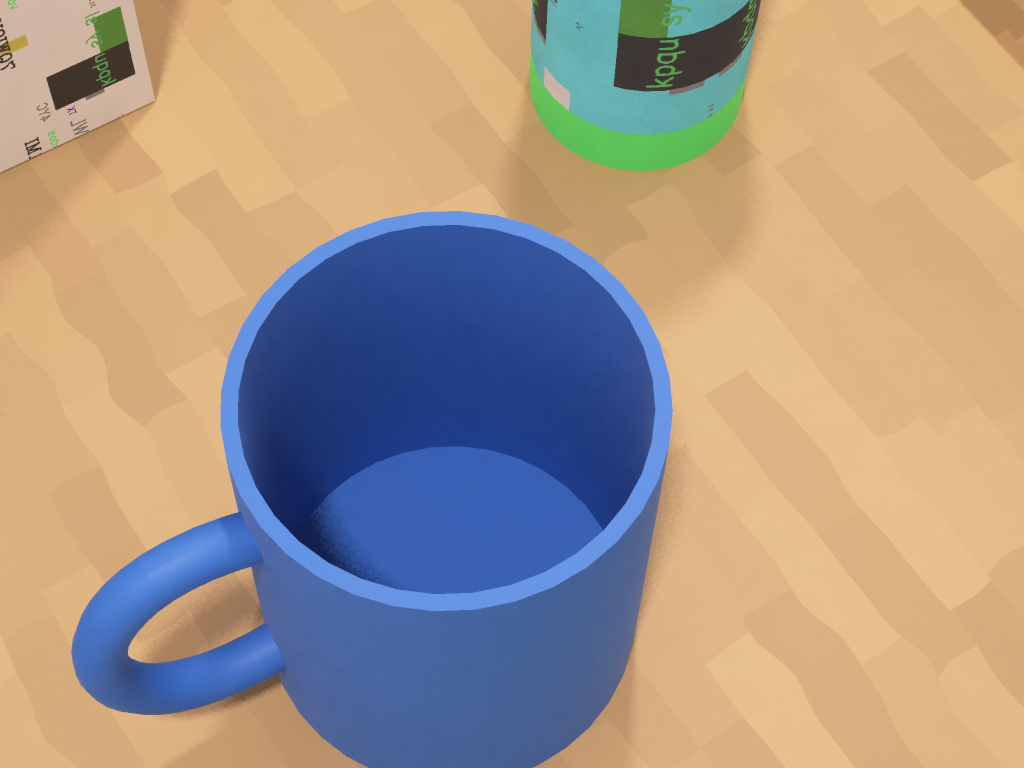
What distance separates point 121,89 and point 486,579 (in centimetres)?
14.9

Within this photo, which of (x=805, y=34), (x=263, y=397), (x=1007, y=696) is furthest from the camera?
(x=805, y=34)

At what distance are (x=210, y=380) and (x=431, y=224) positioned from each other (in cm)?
10.8

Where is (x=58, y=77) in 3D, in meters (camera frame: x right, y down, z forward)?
(-0.103, -0.069, 0.477)

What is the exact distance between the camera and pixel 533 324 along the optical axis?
40.3cm

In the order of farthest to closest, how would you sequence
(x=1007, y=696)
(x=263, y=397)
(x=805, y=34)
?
1. (x=805, y=34)
2. (x=1007, y=696)
3. (x=263, y=397)

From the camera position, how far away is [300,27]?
51.6 centimetres

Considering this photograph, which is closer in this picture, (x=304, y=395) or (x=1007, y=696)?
(x=304, y=395)

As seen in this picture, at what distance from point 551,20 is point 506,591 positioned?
0.548ft

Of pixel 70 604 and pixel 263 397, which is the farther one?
pixel 70 604

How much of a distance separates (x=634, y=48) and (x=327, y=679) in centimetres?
15.5

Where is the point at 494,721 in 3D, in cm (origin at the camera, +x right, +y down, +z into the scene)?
(-0.3, 6.3, 39.5)

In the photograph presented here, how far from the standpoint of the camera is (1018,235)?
49.0cm

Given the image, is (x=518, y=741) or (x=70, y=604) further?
(x=70, y=604)

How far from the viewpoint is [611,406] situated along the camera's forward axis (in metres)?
0.403

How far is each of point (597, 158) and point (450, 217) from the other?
0.122 meters

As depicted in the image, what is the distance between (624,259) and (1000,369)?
0.088 m

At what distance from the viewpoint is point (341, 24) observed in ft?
1.694

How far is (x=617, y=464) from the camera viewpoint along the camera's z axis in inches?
16.37

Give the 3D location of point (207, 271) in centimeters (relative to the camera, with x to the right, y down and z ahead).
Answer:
(-7.0, -2.6, 48.2)

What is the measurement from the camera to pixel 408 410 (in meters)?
0.440

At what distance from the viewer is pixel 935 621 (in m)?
0.444

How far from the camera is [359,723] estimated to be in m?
0.404
